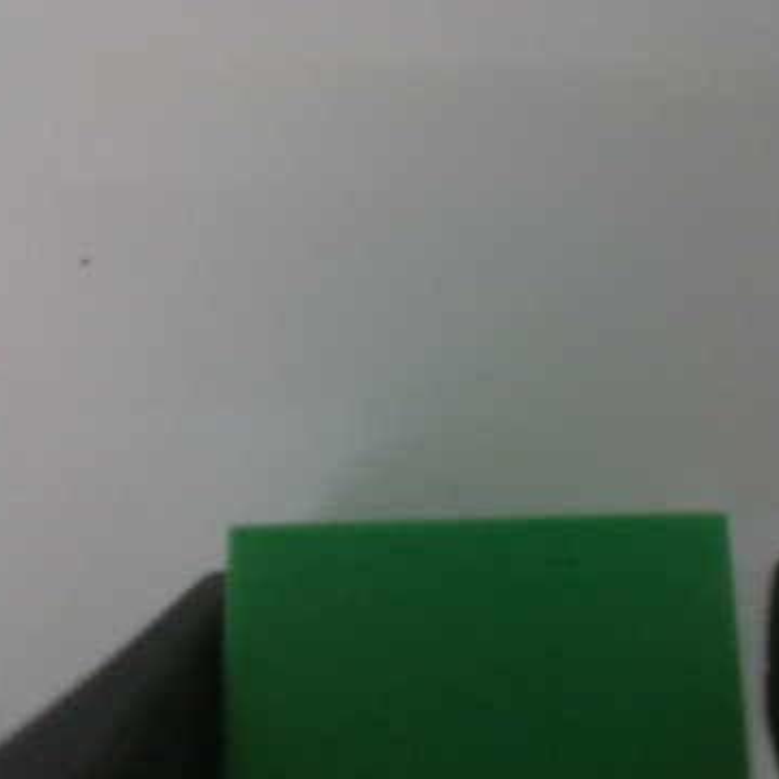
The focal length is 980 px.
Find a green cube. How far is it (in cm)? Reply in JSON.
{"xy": [472, 648], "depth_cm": 10.1}
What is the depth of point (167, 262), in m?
0.165
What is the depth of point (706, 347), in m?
0.169
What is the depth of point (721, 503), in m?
0.163
